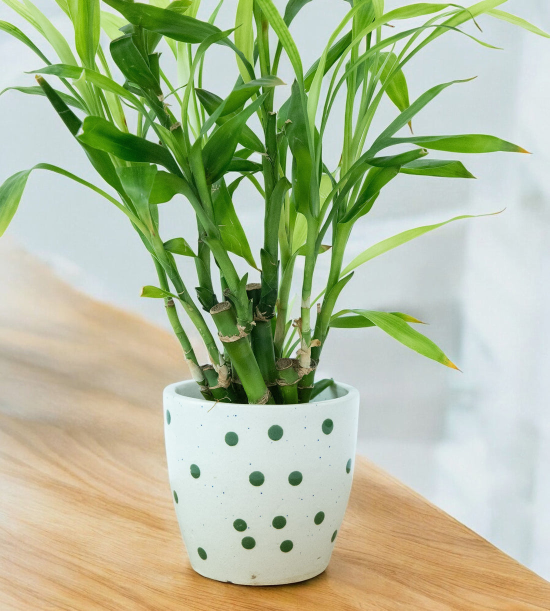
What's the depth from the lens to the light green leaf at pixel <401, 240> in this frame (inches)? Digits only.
26.7
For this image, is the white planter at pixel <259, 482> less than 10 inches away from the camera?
No.
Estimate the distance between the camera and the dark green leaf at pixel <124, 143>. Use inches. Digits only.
23.1
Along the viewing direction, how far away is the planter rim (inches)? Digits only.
25.7
